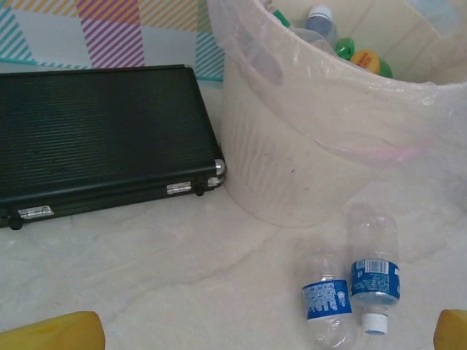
Prompt: Suppose someone pokes the bin at pixel (313, 124) so it slides left in the picture; does it go away from the centre or toward the centre of the frame?
Response: toward the centre

Prompt: Suppose the image is mirrored so that its left and right trade places. Is the bin at pixel (313, 124) then on the left or right side?
Response: left

